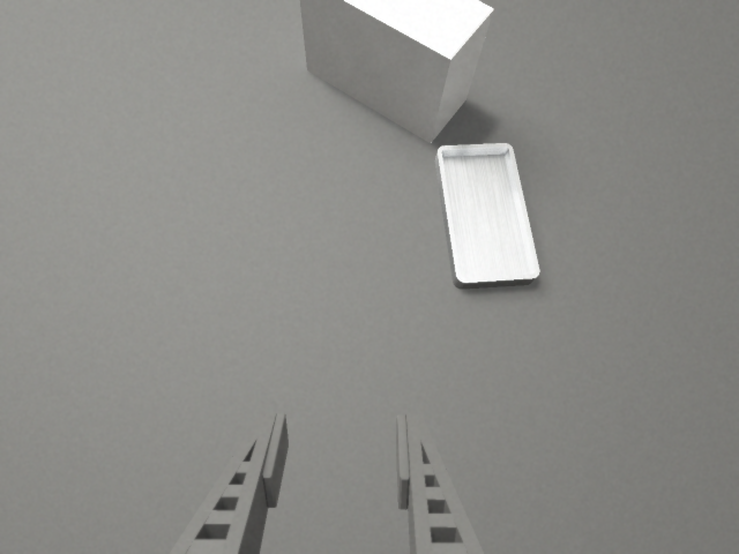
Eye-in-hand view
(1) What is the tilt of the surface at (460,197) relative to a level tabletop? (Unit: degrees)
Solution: 0
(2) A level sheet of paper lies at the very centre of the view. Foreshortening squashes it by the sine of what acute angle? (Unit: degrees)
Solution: 68
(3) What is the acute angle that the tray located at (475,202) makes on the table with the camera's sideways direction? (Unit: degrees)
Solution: 85
